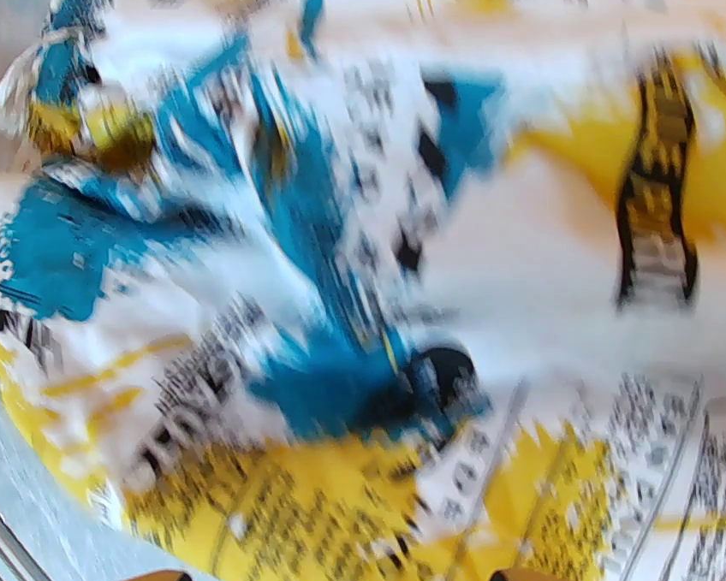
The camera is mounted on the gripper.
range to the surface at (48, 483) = 10.6 inches
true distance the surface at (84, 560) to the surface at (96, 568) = 0.4 inches
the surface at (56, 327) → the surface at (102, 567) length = 5.7 inches
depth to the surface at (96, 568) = 10.0 inches
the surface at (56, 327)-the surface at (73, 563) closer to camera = The surface at (56, 327)
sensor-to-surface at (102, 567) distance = 9.9 inches
